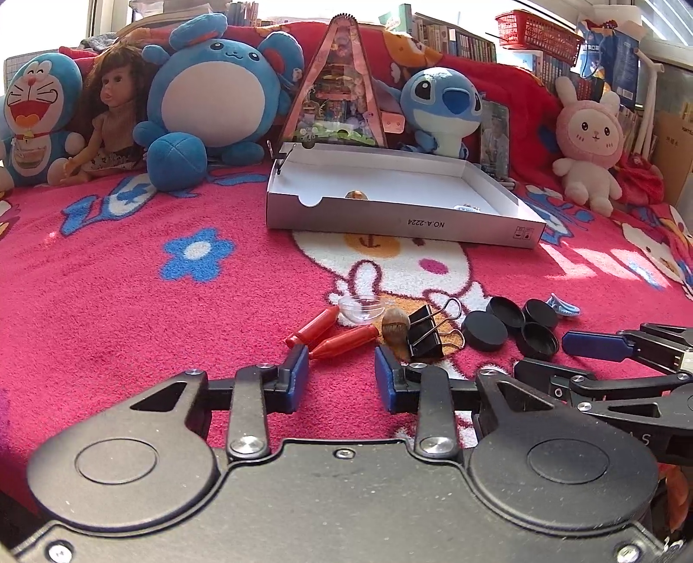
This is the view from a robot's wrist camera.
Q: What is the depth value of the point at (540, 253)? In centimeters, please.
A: 32.6 cm
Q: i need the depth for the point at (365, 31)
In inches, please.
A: 18.6 in
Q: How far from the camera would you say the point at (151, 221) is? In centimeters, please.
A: 28.5 cm
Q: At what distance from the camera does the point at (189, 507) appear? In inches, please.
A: 1.5 in
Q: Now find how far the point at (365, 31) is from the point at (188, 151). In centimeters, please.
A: 40.2 cm
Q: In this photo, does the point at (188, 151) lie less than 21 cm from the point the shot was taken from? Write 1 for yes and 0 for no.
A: 0
